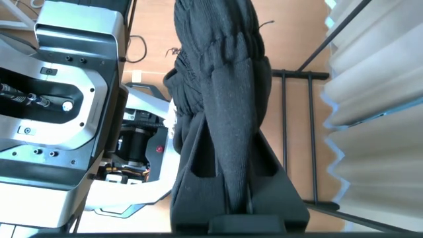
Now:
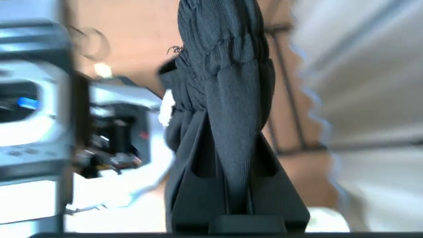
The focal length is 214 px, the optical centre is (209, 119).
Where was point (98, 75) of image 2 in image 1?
[131, 81]
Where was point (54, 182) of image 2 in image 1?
[66, 192]
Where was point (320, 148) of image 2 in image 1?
[333, 208]
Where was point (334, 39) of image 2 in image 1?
[373, 102]
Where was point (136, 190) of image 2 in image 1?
[136, 203]
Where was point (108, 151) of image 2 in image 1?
[123, 157]
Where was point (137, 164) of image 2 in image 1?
[146, 176]
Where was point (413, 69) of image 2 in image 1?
out of view
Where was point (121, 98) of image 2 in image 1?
[148, 108]
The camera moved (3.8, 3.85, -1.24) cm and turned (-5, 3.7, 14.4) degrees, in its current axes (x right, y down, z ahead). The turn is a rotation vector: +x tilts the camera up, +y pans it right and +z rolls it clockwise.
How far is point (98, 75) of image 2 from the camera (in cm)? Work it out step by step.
Match in image 1: (131, 81)
Lens distortion: small
Without the rotation = (131, 81) rotated by (5, -3.7, -14.4) degrees = (104, 84)
Parallax in y = 84 − 75 = 9 px, too small to triangulate
Estimated depth ≈ 123.6 cm
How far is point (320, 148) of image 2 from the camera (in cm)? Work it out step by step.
Match in image 1: (333, 208)
Lens distortion: small
Without the rotation = (333, 208) rotated by (5, -3.7, -14.4) degrees = (327, 155)
Parallax in x = 327 − 320 = 7 px, too small to triangulate
Estimated depth ≈ 120.8 cm
